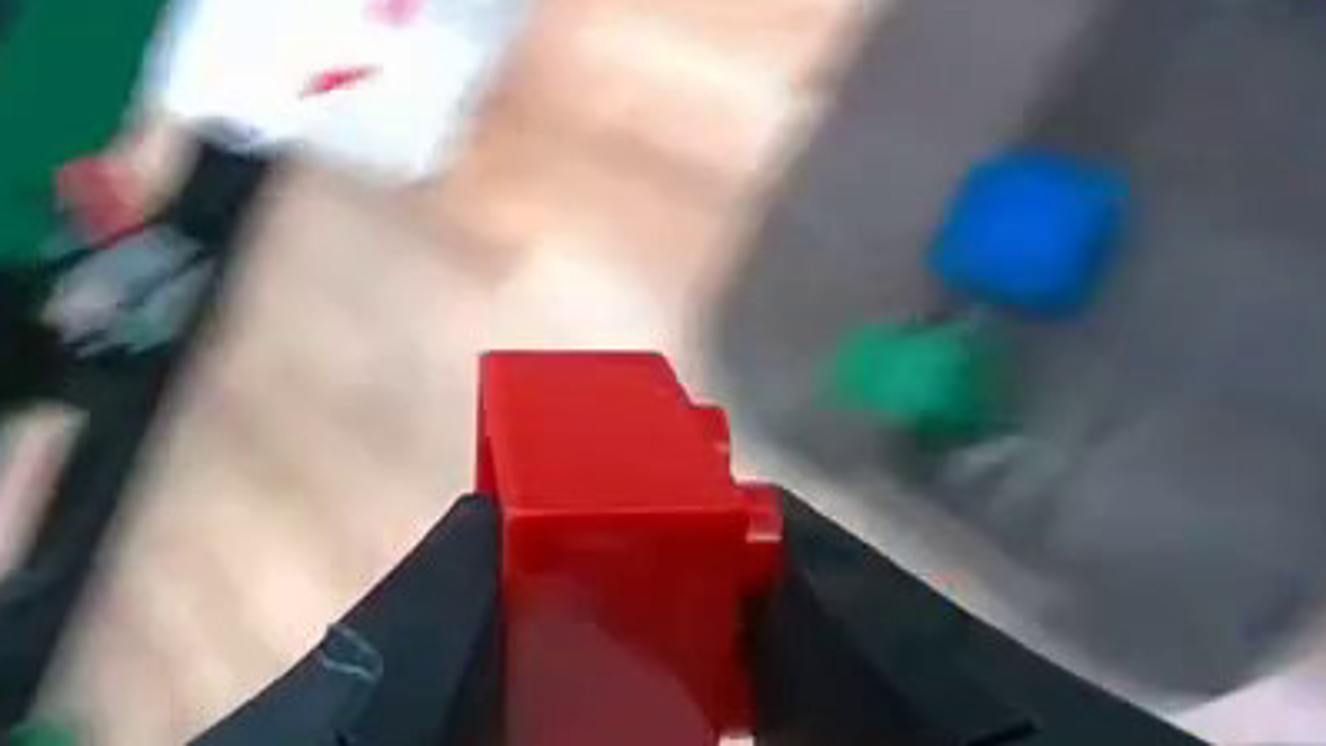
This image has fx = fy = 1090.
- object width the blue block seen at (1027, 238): 41 millimeters
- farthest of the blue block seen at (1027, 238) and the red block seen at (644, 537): The blue block
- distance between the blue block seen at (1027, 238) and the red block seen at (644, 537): 223 millimeters
